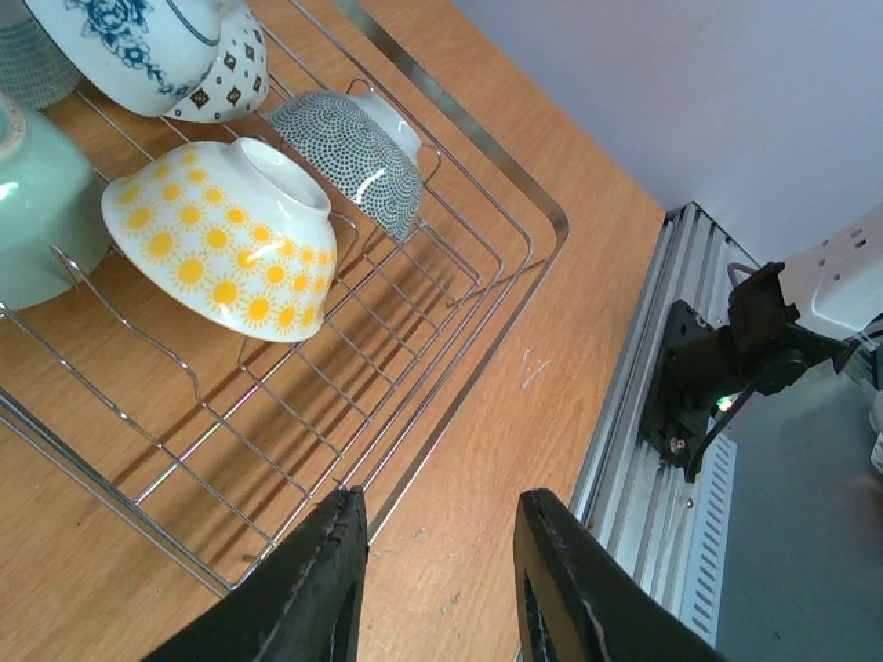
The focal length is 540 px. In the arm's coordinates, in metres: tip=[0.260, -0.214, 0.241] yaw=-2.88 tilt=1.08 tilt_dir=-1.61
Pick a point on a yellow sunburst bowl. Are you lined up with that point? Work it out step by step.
Yellow sunburst bowl: pixel (222, 235)
Spot straight below the gripper: (213, 603)
Error right in the image ~ -0.045 m
Error up in the image ~ 0.132 m
Image right, in the arm's axes = (cos(yaw), sin(yaw)) = (cos(-2.88), sin(-2.88)) = (-0.966, -0.259)
Image up, in the arm's axes = (-sin(yaw), cos(yaw)) = (0.259, -0.966)
Move = error right * image right + error up * image up = -0.045 * (-0.966, -0.259) + 0.132 * (0.259, -0.966) = (0.078, -0.116) m
New position = tip + move = (0.260, -0.214) + (0.078, -0.116) = (0.338, -0.330) m
Distance to move = sqrt(0.078**2 + (-0.116)**2) = 0.140 m
Lined up (within 0.02 m)? 0.140 >= 0.02, so no
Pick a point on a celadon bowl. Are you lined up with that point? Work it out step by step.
Celadon bowl: pixel (35, 207)
Spot straight below the gripper: (213, 603)
Error right in the image ~ -0.122 m
Error up in the image ~ 0.144 m
Image right, in the arm's axes = (cos(yaw), sin(yaw)) = (cos(-2.88), sin(-2.88)) = (-0.966, -0.259)
Image up, in the arm's axes = (-sin(yaw), cos(yaw)) = (0.259, -0.966)
Move = error right * image right + error up * image up = -0.122 * (-0.966, -0.259) + 0.144 * (0.259, -0.966) = (0.155, -0.108) m
New position = tip + move = (0.260, -0.214) + (0.155, -0.108) = (0.415, -0.322) m
Distance to move = sqrt(0.155**2 + (-0.108)**2) = 0.189 m
Lined up (within 0.02 m)? 0.189 >= 0.02, so no
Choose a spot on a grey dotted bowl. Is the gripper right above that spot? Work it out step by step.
Grey dotted bowl: pixel (352, 153)
Spot straight below the gripper: (213, 603)
Error right in the image ~ 0.007 m
Error up in the image ~ 0.223 m
Image right, in the arm's axes = (cos(yaw), sin(yaw)) = (cos(-2.88), sin(-2.88)) = (-0.966, -0.259)
Image up, in the arm's axes = (-sin(yaw), cos(yaw)) = (0.259, -0.966)
Move = error right * image right + error up * image up = 0.007 * (-0.966, -0.259) + 0.223 * (0.259, -0.966) = (0.051, -0.217) m
New position = tip + move = (0.260, -0.214) + (0.051, -0.217) = (0.311, -0.431) m
Distance to move = sqrt(0.051**2 + (-0.217)**2) = 0.223 m
Lined up (within 0.02 m)? 0.223 >= 0.02, so no
